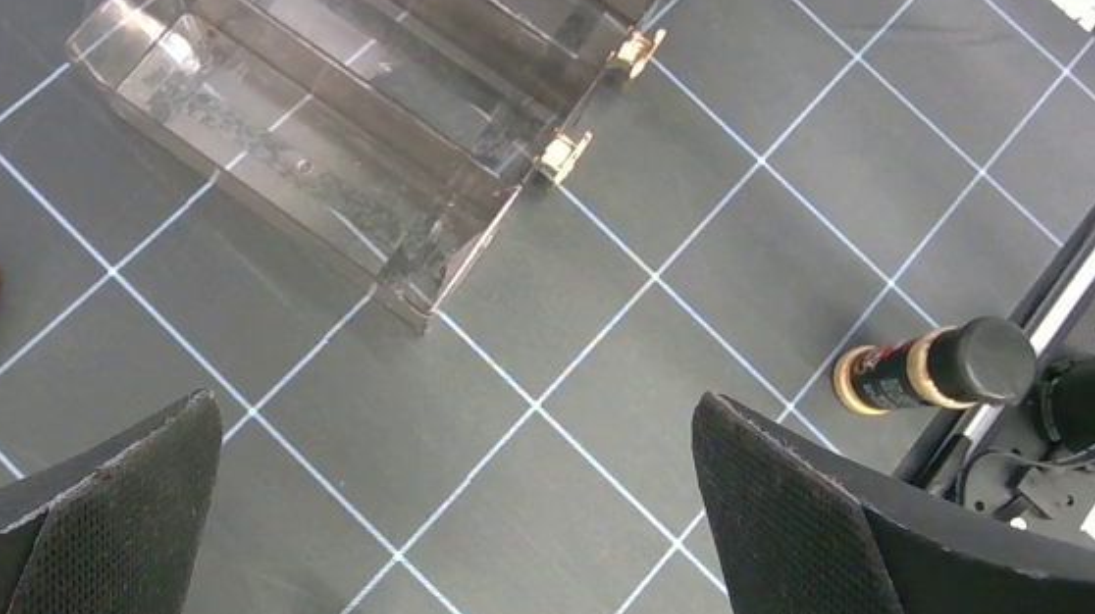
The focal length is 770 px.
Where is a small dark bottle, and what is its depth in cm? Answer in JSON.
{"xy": [956, 367], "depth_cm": 35.4}
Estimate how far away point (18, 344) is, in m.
0.402
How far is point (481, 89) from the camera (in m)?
0.459
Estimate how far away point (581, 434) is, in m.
0.428
